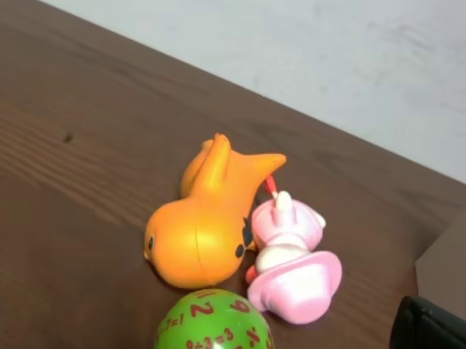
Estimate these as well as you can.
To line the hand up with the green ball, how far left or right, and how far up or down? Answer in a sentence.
The planar move that aligns the end effector with the green ball is 1.7 centimetres right and 10.2 centimetres down.
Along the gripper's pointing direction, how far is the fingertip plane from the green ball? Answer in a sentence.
The forward offset of the green ball from the gripper's fingertips along the gripper's axis is 8.2 centimetres.
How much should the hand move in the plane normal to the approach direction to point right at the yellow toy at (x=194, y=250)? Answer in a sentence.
To line the gripper up with the yellow toy at (x=194, y=250) in its own frame, it should move 0.8 centimetres right and 9.6 centimetres down.
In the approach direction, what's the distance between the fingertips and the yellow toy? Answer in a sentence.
In the pointing direction, the distance still to close between the jaws and the yellow toy is 15.3 centimetres.
